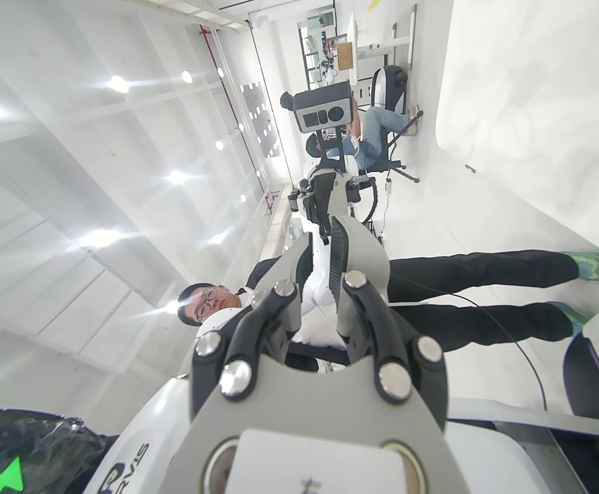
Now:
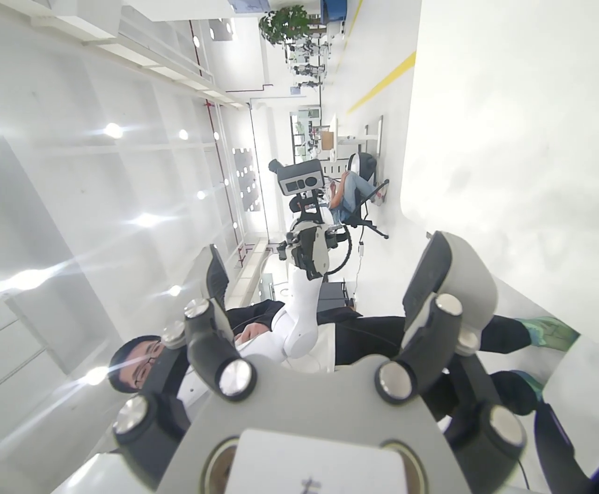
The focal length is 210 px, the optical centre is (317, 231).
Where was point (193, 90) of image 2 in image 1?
[184, 15]
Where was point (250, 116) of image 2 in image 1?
[252, 38]
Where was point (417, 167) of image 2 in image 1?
[462, 77]
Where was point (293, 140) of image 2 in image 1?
[305, 63]
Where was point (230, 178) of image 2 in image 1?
[244, 122]
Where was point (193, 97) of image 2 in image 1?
[185, 25]
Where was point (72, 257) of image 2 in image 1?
[126, 218]
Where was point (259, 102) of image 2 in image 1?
[260, 16]
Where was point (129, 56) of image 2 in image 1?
out of view
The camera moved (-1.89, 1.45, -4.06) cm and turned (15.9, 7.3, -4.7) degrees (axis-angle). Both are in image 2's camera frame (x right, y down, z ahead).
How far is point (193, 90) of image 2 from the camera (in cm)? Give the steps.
Same point in image 1: (184, 15)
Lens distortion: small
Without the rotation = (184, 15) rotated by (-15.9, -7.3, 4.7) degrees = (192, 91)
Parallax in x = 192 - 193 = -1 px, too small to triangulate
Depth by eye ≈ 602.9 cm
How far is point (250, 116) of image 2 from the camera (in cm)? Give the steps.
Same point in image 1: (252, 38)
Lens distortion: small
Without the rotation = (252, 38) rotated by (-15.9, -7.3, 4.7) degrees = (248, 116)
Parallax in x = 248 - 250 = -2 px, too small to triangulate
Depth by eye ≈ 667.4 cm
